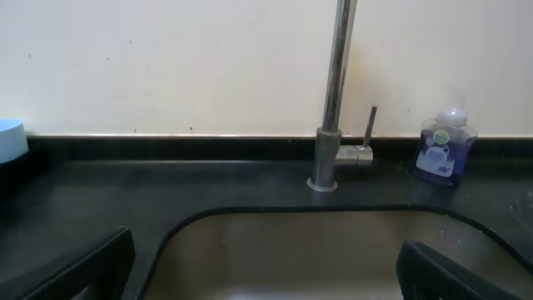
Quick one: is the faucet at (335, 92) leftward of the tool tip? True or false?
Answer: False.
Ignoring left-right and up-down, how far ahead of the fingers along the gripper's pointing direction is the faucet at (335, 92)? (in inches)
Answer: 11.6 inches.
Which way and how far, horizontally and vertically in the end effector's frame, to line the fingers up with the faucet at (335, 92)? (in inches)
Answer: 3.5 inches right; 1.2 inches down.
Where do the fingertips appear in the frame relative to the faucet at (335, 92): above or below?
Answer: Below.
